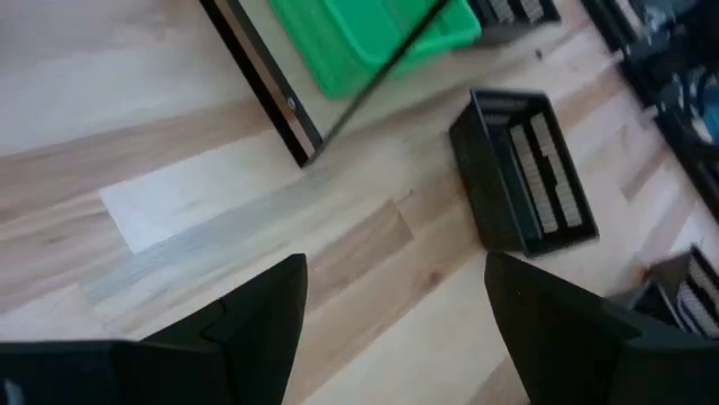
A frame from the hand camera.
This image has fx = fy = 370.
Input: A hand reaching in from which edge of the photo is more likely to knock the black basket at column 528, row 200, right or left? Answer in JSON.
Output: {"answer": "right"}
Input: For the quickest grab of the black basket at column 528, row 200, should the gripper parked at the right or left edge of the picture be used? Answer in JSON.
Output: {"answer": "right"}
